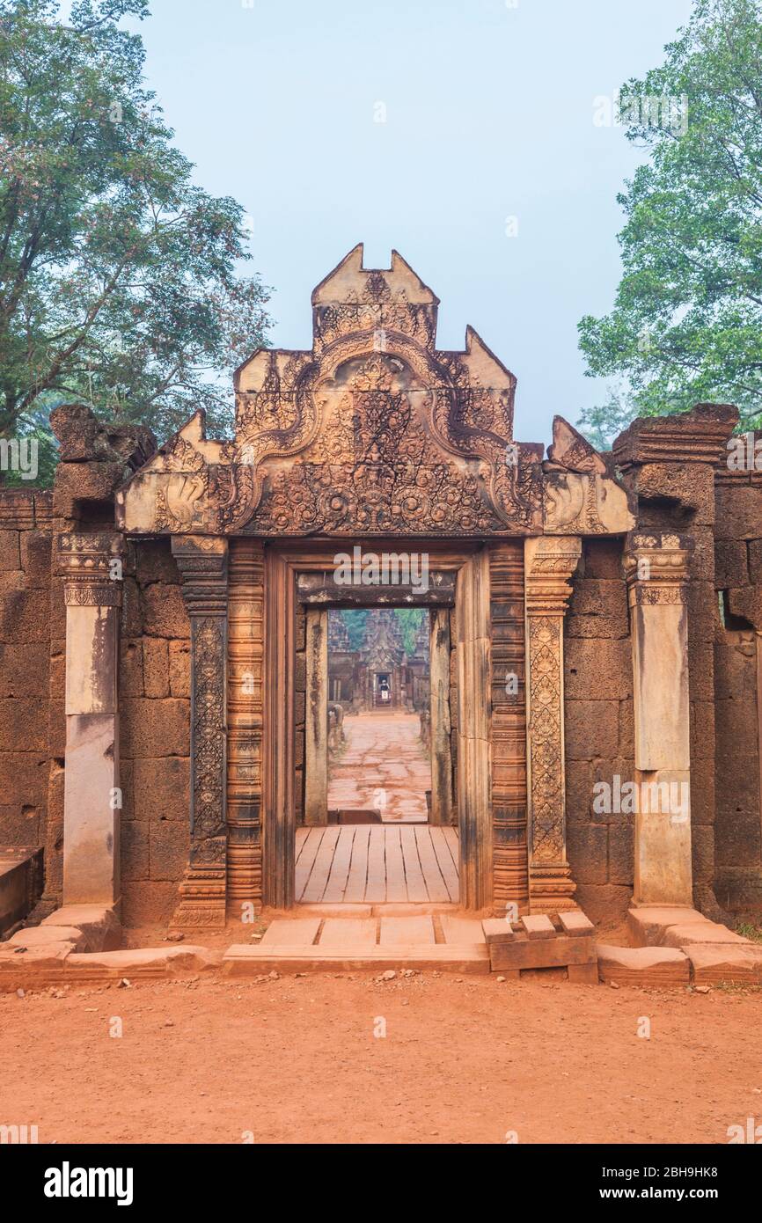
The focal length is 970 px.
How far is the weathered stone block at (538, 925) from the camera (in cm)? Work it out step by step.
Endpoints: (521, 927), (554, 927)
True size: about 18.6 cm
Size in the image = 554 - 521 = 33 px
Distance = focal length * true size / size in the image = 970 * 18.6 / 33 = 546.7 cm
